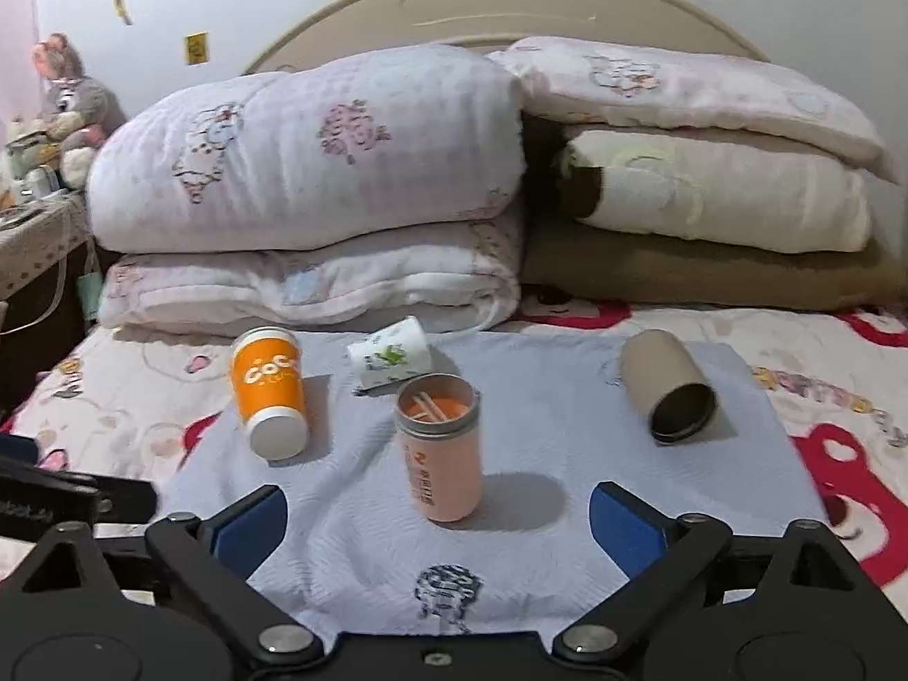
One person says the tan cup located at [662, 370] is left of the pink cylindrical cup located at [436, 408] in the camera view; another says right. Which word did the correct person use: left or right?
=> right
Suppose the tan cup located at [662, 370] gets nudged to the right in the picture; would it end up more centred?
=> no
